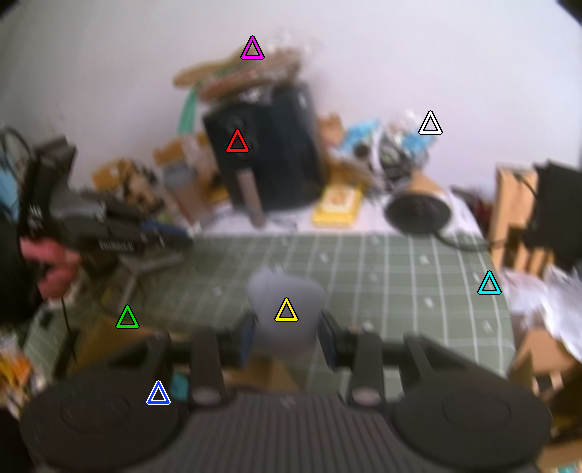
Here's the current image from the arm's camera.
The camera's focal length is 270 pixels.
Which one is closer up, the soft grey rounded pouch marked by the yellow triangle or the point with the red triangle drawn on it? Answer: the soft grey rounded pouch marked by the yellow triangle
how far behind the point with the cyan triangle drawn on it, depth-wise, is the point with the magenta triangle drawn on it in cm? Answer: 10.9 cm
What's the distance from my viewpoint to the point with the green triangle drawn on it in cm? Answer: 53.2 cm
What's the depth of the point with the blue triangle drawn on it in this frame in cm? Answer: 5.5 cm
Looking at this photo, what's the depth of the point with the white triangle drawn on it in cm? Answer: 68.6 cm
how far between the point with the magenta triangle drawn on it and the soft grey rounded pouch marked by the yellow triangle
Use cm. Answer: 60.9 cm
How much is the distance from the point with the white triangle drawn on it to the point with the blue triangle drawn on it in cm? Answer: 90.3 cm
